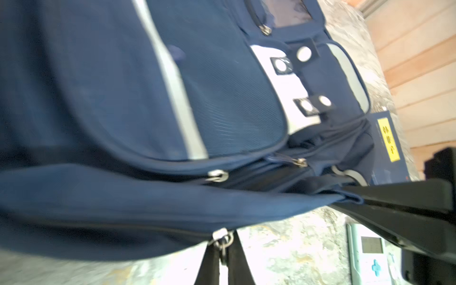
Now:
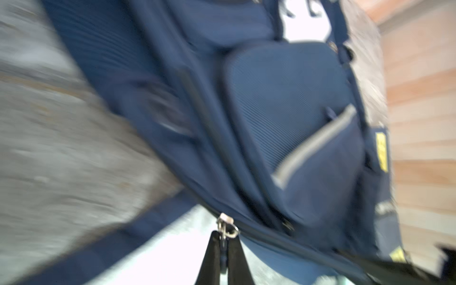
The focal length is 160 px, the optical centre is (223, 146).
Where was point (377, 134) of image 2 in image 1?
[380, 120]
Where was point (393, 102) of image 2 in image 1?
[397, 83]
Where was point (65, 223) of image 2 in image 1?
out of view
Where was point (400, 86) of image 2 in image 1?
[400, 64]
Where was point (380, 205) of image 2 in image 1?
hidden
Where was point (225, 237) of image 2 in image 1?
on the gripper
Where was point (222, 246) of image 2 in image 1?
on the gripper
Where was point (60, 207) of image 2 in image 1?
out of view
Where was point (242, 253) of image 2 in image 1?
on the gripper
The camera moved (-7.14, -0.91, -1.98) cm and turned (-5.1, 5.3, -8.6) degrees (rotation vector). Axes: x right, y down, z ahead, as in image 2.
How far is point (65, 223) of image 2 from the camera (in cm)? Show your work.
In image 1: out of view, so can't triangulate
Depth by eye ≈ 12.0 cm
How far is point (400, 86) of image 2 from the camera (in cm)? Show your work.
In image 1: (400, 64)
Lens distortion: small, but non-square pixels can throw off triangulation
Depth by eye ≈ 55.2 cm
